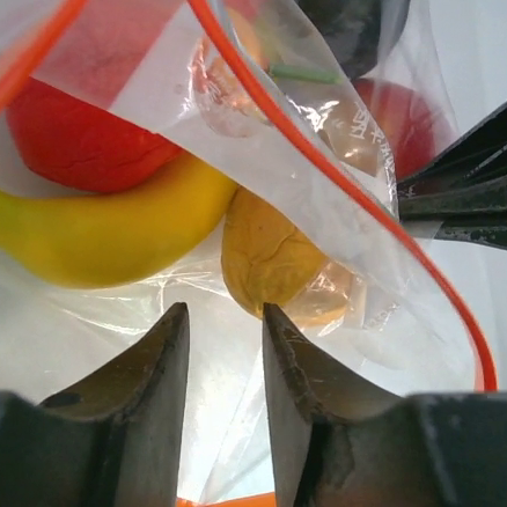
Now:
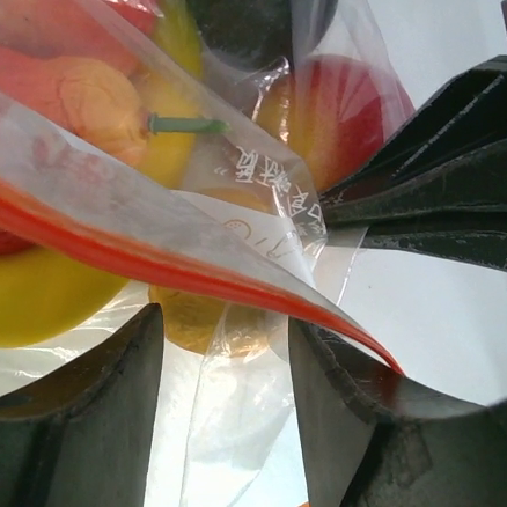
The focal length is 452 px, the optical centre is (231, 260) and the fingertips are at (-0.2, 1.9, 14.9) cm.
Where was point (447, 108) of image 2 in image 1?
out of view
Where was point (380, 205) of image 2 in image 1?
[460, 200]
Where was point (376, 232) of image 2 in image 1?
[449, 224]
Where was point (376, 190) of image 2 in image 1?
[452, 187]
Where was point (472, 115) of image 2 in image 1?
out of view
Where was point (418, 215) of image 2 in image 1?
[498, 211]
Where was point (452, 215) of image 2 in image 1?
out of view
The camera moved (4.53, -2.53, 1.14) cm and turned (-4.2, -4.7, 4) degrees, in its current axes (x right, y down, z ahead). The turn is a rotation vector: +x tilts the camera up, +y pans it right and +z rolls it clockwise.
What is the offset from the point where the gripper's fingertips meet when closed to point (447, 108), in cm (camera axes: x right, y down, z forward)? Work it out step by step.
Match in image 1: out of view, so can't triangulate
Depth ≈ 15.1 cm
Right of the camera = (x − centre x) × depth / focal length = (447 − 231) × 15.1 / 452 = 7.2 cm
Down from the camera = (y − centre y) × depth / focal length = (108 − 260) × 15.1 / 452 = -5.1 cm
Offset = (right, down, depth) − fingertips = (7.2, -5.1, 15.1) − (-0.2, 1.9, 14.9) = (7.4, -7.0, 0.2) cm
Between the fingers? no
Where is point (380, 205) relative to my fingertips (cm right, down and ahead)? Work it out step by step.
Match in image 1: (460, 200)
Lens distortion: small
Without the rotation = (460, 200) rotated by (4.2, 4.7, -4) degrees = (506, 144)
Shift in x = 506 − 380 = 126 px
Pixels from centre = 506 − 231 = 275 px
Depth = (focal length × move right − pixels from centre × move ahead) / shift = (452 × 4.53 − 275 × 1.14) / 126 = (2047.56 − 313.5) / 126 = 1734.06 / 126 = 13.8 cm
Right of the camera = (x − centre x) × depth / focal length = (380 − 231) × 13.8 / 452 = 4.5 cm
Down from the camera = (y − centre y) × depth / focal length = (205 − 260) × 13.8 / 452 = -1.7 cm
Offset = (right, down, depth) − fingertips = (4.5, -1.7, 13.8) − (-0.2, 1.9, 14.9) = (4.7, -3.6, -1.1) cm
Between the fingers? no
